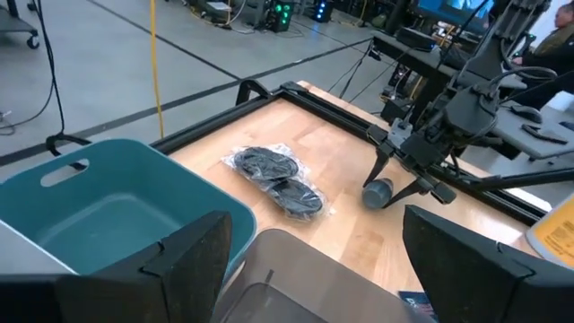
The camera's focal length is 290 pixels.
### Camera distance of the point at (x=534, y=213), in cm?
63.7

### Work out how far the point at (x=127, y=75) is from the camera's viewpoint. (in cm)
222.0

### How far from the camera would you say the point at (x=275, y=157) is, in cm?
47.5

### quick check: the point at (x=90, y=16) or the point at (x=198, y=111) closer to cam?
point at (x=198, y=111)

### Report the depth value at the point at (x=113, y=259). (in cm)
29.8

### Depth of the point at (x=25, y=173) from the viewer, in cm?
25.8

